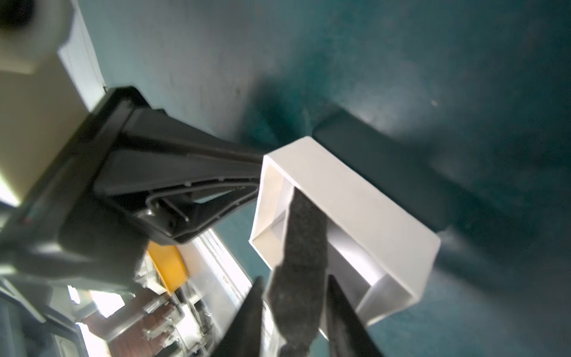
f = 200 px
(1) Tell me the gap between the fingertips and the box at (356, 197). Tell me briefly.
Solution: roughly 0.051 m
